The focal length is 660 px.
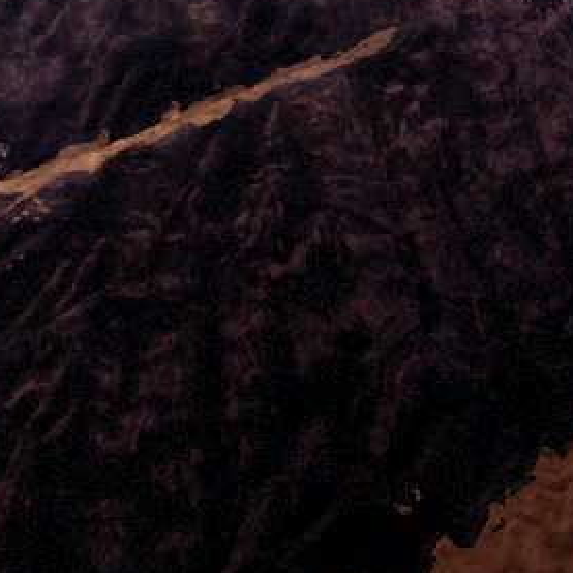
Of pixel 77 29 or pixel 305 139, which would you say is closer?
pixel 305 139

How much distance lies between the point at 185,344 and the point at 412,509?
7.20 ft

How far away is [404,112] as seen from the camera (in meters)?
6.66

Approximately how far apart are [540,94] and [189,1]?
15.6 feet

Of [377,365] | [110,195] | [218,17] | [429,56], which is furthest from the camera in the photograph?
[218,17]

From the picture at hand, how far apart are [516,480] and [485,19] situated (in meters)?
5.08

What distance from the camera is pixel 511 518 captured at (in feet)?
16.6

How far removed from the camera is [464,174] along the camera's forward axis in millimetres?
6656

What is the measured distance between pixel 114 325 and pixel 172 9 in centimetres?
497

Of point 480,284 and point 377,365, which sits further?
point 480,284

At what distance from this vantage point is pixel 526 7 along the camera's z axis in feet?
23.8

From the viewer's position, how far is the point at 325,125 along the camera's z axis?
6455mm

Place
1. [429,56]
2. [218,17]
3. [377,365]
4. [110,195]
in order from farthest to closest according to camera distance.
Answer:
1. [218,17]
2. [429,56]
3. [110,195]
4. [377,365]

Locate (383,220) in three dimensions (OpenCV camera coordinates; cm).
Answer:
(97, -66, 632)

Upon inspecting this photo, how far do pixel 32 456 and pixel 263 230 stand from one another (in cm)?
242

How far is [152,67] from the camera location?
8448 mm

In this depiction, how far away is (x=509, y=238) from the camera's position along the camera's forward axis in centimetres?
658

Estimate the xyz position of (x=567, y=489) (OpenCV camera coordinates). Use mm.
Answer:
(2198, 1549, 5059)

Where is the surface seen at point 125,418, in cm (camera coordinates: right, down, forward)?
(-112, 93, 535)

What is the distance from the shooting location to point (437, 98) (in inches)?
268

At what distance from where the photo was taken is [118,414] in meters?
5.37

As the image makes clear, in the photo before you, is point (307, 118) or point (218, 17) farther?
point (218, 17)

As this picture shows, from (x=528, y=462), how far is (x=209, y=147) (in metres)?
4.01
